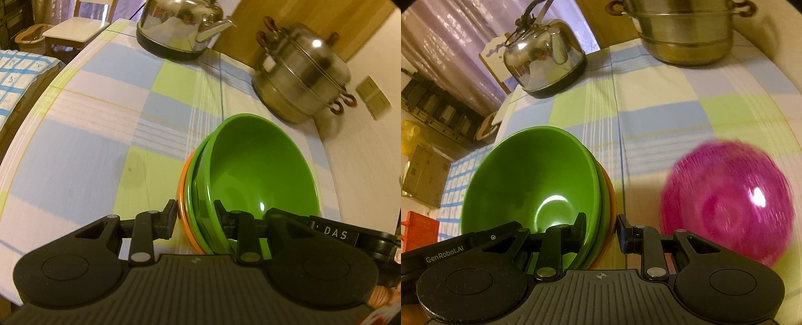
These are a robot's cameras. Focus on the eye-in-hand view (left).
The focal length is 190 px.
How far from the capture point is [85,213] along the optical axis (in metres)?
0.22

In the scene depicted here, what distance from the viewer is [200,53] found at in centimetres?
48.9

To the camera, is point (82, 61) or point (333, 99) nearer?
point (82, 61)

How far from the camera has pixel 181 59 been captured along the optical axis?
47.0 centimetres

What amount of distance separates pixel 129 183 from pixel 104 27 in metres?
1.39

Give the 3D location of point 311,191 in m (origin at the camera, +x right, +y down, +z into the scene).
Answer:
(0.127, 0.037, 0.173)

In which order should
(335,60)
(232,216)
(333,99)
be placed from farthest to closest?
(333,99) > (335,60) > (232,216)

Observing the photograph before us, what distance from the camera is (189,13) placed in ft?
1.16

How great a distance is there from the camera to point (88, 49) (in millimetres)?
362

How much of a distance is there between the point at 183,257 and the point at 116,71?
42.2cm

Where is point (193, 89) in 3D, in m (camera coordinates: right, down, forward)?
(-0.004, -0.170, 0.439)

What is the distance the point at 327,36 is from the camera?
45.7cm

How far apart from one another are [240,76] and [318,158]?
0.39 metres

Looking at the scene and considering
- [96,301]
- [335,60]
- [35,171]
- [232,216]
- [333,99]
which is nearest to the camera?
[96,301]

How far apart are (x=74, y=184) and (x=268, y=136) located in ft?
0.87

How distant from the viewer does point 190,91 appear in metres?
0.43

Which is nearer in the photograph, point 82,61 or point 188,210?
point 188,210

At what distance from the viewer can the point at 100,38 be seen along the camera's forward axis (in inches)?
15.74

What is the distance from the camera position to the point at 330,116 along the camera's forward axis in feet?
1.98

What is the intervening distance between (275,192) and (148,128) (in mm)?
240

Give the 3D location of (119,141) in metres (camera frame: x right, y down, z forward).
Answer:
(-0.127, -0.028, 0.294)

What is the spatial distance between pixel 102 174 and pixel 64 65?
89.6 centimetres

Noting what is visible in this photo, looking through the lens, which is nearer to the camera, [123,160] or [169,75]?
[123,160]
